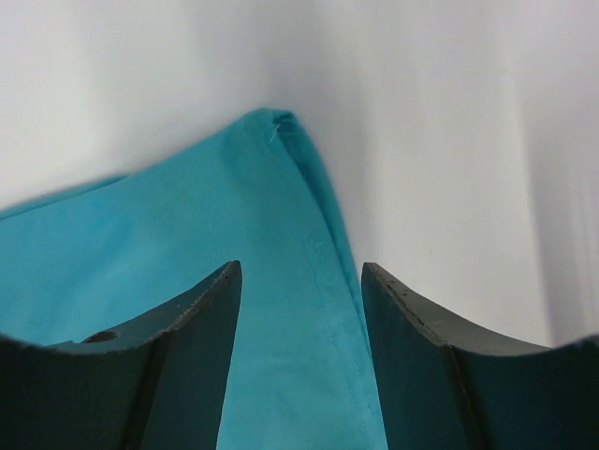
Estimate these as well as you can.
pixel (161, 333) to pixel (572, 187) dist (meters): 0.212
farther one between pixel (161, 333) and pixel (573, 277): pixel (573, 277)
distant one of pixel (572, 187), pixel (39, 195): pixel (39, 195)
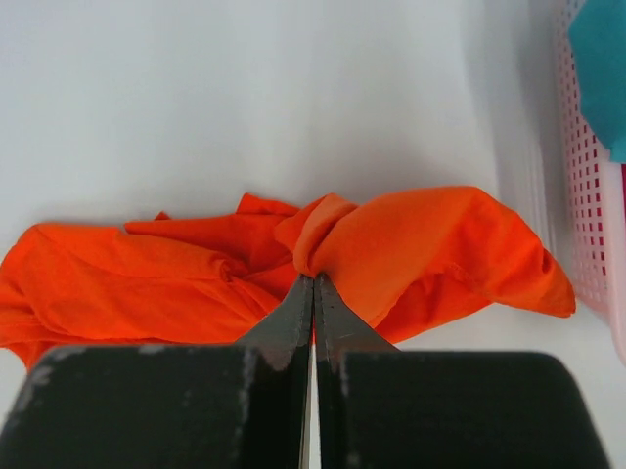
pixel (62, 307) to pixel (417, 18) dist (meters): 0.418
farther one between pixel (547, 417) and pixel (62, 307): pixel (62, 307)
